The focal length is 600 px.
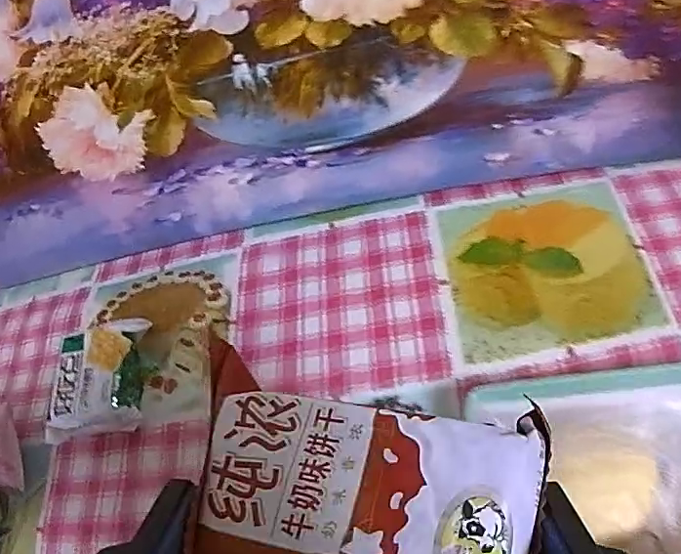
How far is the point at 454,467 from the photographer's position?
10.6 centimetres

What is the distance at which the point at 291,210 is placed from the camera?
408 mm

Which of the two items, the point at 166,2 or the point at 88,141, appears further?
the point at 88,141

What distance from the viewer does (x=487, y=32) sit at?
0.329 m

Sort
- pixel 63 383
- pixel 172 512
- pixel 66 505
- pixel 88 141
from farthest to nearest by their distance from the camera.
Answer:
pixel 88 141 → pixel 63 383 → pixel 66 505 → pixel 172 512

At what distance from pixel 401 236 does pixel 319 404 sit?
10.44 inches

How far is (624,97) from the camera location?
0.341 m

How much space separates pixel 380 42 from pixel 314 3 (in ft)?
0.149

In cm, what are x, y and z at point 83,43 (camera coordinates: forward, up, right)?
(34.5, 15.4, -16.6)

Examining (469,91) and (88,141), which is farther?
(88,141)

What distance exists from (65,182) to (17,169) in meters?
0.043

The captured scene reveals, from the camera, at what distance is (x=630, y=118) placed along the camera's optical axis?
1.145ft

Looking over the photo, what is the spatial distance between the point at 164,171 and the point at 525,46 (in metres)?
0.248

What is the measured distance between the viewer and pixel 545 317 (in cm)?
31.3

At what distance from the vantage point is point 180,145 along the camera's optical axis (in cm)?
38.4

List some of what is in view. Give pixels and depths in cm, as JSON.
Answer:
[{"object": "cartoon cow", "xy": [484, 526], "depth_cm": 9.9}]

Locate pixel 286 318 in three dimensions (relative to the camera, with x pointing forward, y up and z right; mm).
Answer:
(359, -25, -33)

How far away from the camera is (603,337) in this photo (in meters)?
0.294
